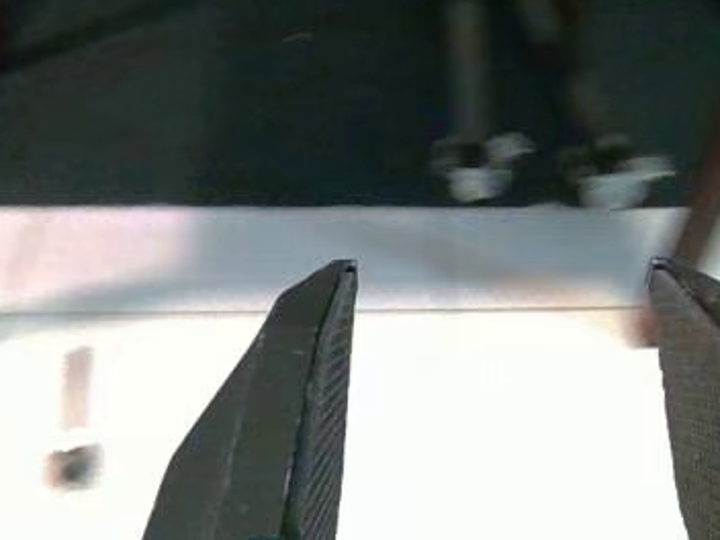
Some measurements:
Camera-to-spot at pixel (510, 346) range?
Maybe 95.6 cm.
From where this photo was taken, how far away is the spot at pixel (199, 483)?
About 7.6 cm.
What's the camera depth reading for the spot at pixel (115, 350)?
94.6 cm from the camera.
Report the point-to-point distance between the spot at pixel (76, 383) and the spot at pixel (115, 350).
Approximately 5.2 cm.
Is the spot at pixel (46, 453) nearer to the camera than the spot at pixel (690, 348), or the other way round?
The nearer one is the spot at pixel (690, 348).
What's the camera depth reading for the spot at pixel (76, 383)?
It's about 91.9 cm away.
